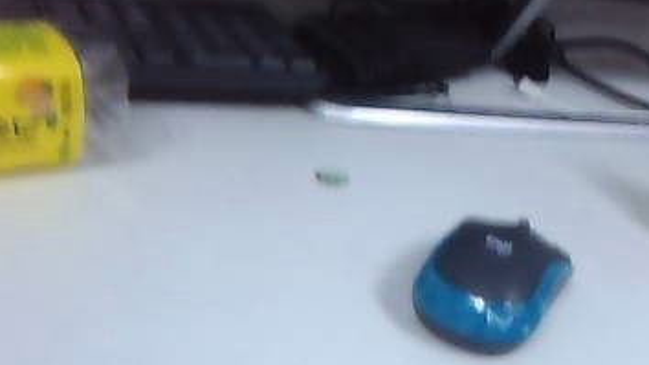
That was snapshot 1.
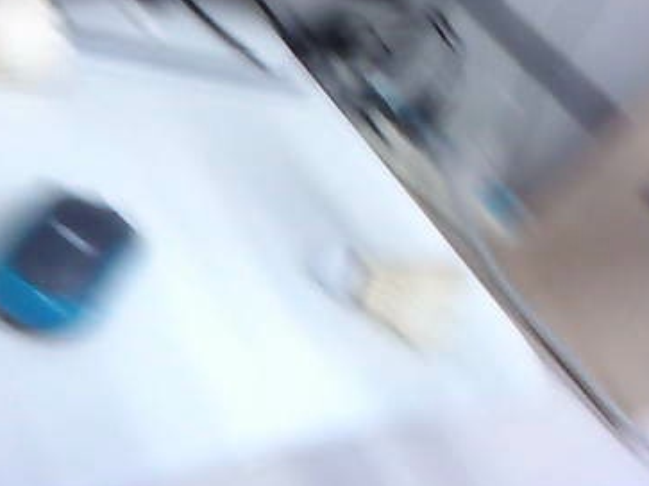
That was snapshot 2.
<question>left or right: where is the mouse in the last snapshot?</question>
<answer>left</answer>
